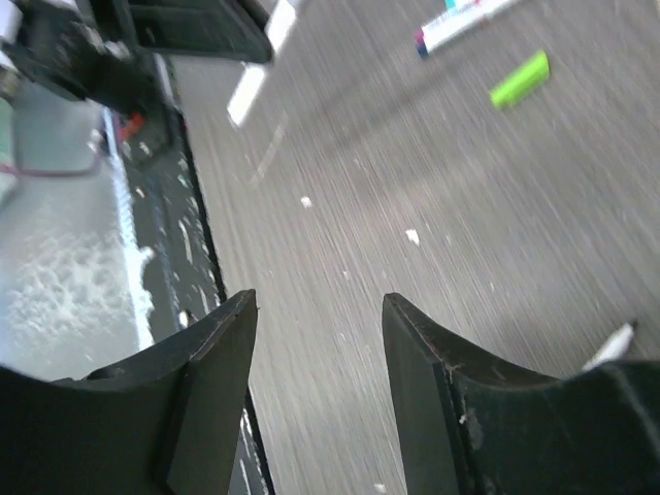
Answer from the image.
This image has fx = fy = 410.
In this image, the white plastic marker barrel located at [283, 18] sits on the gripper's left.
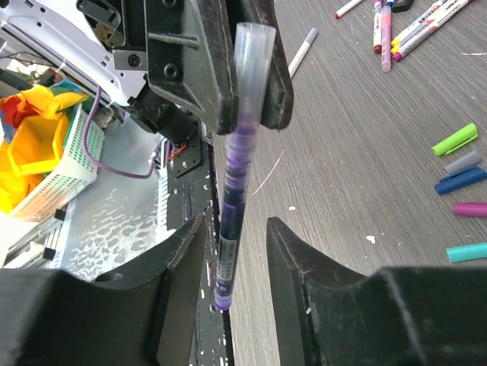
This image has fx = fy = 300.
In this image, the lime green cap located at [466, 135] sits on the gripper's right.
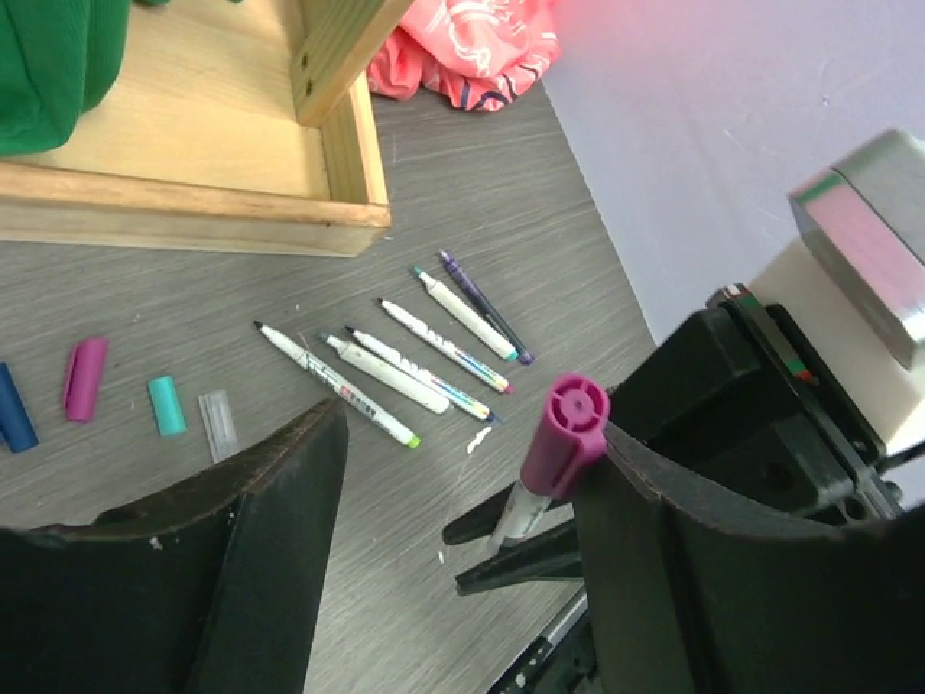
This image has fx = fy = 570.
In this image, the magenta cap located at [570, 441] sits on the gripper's right.
